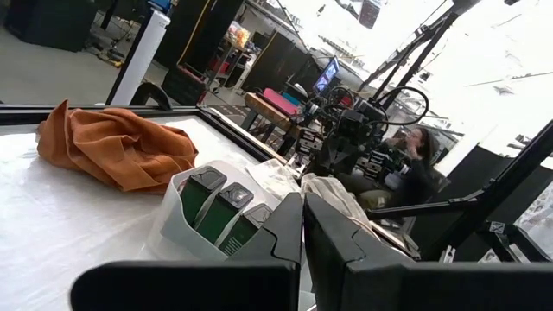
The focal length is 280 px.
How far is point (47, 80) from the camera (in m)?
2.258
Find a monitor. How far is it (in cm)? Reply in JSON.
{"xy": [331, 70], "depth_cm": 291.5}
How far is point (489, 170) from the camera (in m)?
3.301
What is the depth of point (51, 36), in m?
2.757
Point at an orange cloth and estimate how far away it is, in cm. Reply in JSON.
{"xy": [131, 151], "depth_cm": 37.0}
